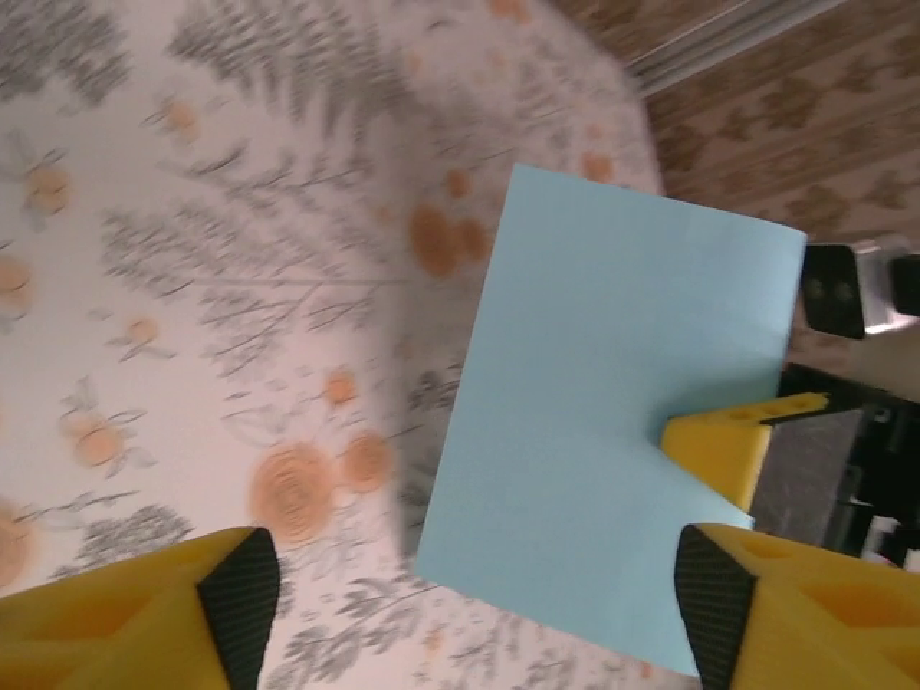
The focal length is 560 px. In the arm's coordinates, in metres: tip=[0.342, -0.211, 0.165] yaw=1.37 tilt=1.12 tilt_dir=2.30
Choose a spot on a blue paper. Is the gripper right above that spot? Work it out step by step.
Blue paper: at (634, 309)
Spot straight below the gripper: (126, 553)
Error right in the image ~ 0.129 m
Error up in the image ~ 0.093 m
Image right, in the arm's axes = (cos(yaw), sin(yaw)) = (cos(1.37), sin(1.37)) = (0.199, 0.980)
Image up, in the arm's axes = (-sin(yaw), cos(yaw)) = (-0.980, 0.199)
Move = error right * image right + error up * image up = 0.129 * (0.199, 0.980) + 0.093 * (-0.980, 0.199) = (-0.065, 0.145) m
New position = tip + move = (0.342, -0.211) + (-0.065, 0.145) = (0.277, -0.066) m
Length of the move = sqrt((-0.065)**2 + 0.145**2) = 0.159 m
Lined up (within 0.02 m)? 0.159 >= 0.02, so no
